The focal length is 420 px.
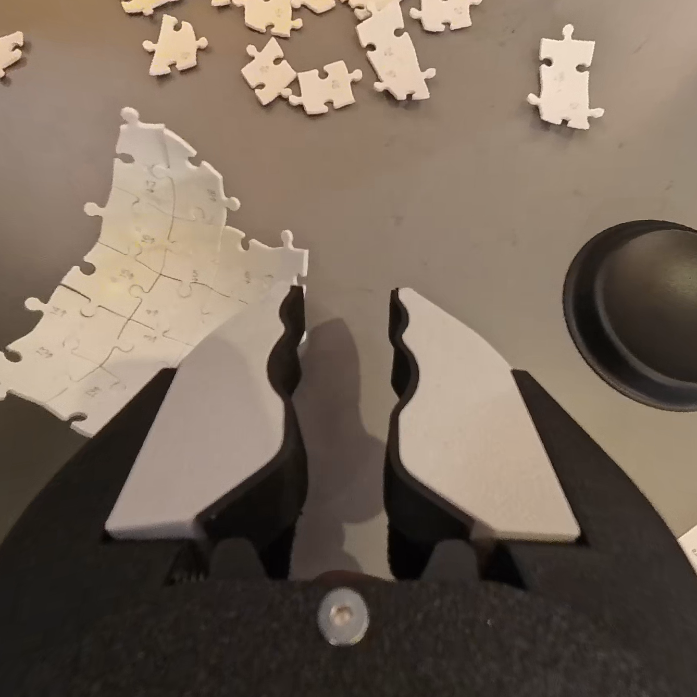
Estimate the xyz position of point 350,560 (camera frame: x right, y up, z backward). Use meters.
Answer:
(0.001, -0.086, -0.177)

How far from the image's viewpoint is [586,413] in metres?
0.187

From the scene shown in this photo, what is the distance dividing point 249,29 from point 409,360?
238 mm

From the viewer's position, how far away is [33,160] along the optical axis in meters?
0.214

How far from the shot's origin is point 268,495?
0.070 metres

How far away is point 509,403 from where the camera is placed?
8.5cm

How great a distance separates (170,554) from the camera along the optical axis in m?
0.060

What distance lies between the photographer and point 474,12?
0.753ft

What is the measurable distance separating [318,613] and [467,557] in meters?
0.022

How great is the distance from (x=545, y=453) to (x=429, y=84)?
219 mm

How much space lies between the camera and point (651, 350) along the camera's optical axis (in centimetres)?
17.9

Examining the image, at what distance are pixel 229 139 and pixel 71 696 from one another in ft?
0.746

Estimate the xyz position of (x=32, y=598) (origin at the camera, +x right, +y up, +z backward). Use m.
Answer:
(-0.040, -0.032, -0.056)

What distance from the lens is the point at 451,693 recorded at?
0.150ft

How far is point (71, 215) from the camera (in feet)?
0.681

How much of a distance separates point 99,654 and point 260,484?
2.8 centimetres

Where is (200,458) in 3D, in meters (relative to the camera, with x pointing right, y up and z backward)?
(-0.025, -0.019, -0.073)
